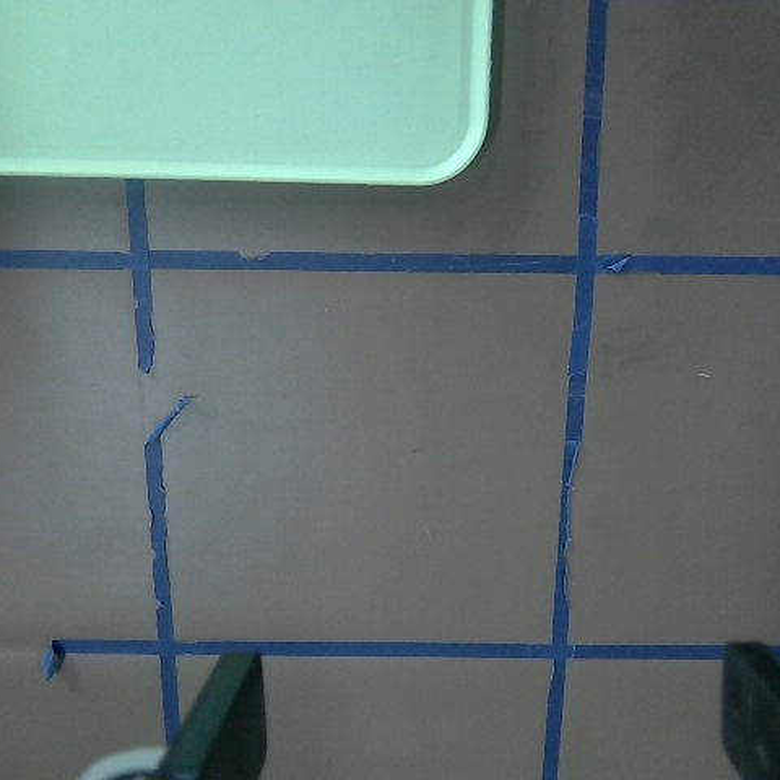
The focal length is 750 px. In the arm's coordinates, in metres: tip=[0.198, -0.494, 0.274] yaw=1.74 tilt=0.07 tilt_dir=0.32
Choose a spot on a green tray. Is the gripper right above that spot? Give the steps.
Green tray: pixel (268, 90)
Where the gripper would land: (451, 411)
Error right in the picture ≈ -0.092 m
Error up in the picture ≈ 0.175 m
Picture right, in the arm's axes = (cos(yaw), sin(yaw)) = (cos(1.74), sin(1.74)) = (-0.168, 0.986)
Picture up, in the arm's axes = (-sin(yaw), cos(yaw)) = (-0.986, -0.168)
Move = error right × picture right + error up × picture up = -0.092 × (-0.168, 0.986) + 0.175 × (-0.986, -0.168) = (-0.157, -0.120) m
Target = tip + move = (0.198, -0.494) + (-0.157, -0.120) = (0.041, -0.614) m
Length of the move = √((-0.157)² + (-0.120)²) = 0.198 m
Lined up (within 0.02 m)? 0.198 ≥ 0.02, so no
